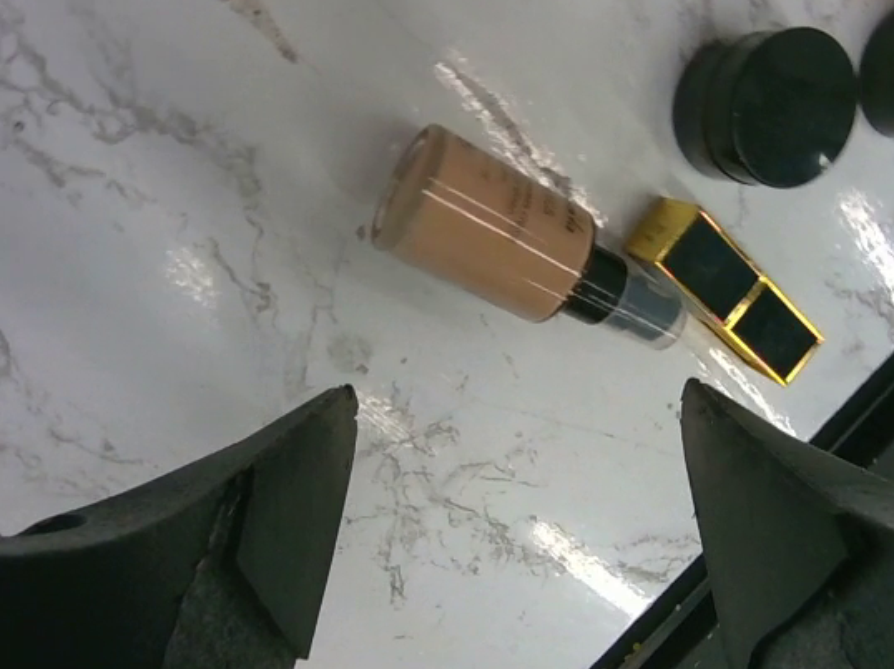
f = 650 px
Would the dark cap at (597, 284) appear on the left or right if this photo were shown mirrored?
left
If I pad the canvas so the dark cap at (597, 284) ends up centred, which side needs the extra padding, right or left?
right
